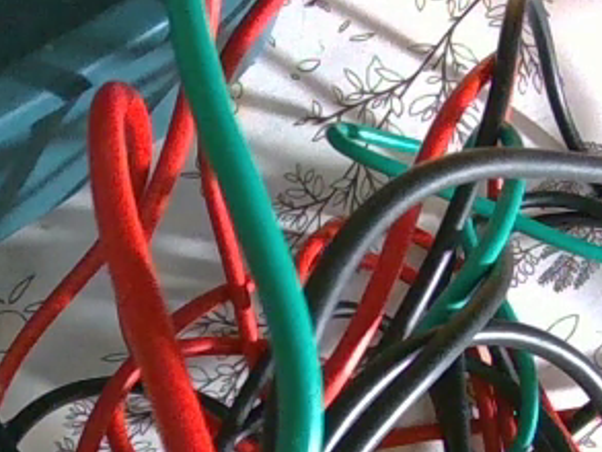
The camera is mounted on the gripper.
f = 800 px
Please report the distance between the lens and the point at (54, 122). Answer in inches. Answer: Depth: 4 in.
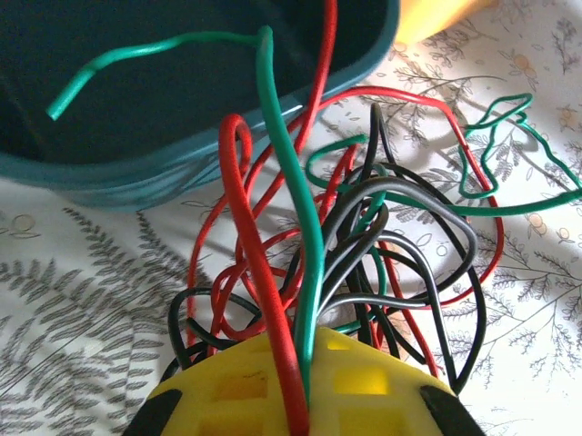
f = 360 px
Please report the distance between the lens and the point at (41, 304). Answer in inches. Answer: Depth: 5 in.
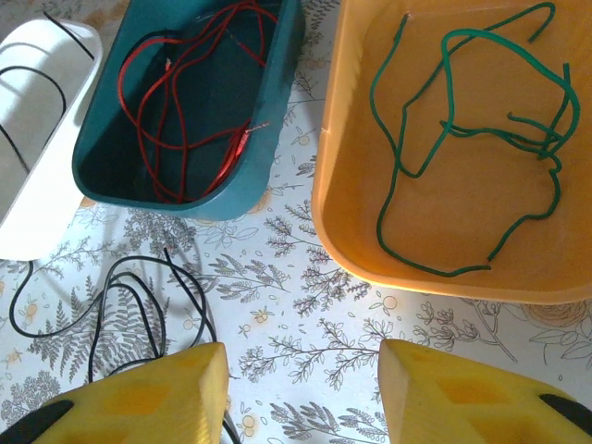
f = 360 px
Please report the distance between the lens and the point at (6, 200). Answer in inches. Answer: Depth: 16 in.
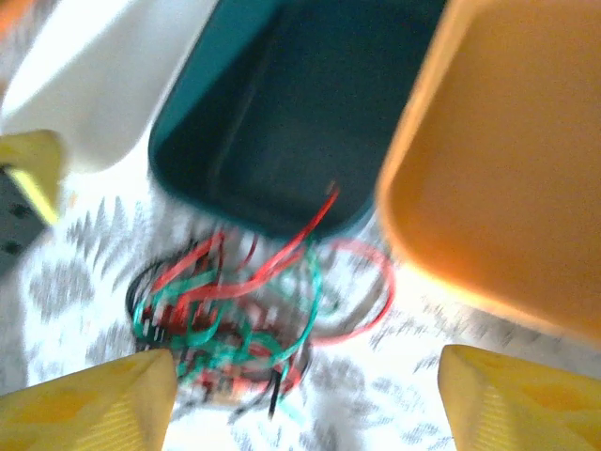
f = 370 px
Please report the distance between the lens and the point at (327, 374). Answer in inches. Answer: Depth: 10 in.
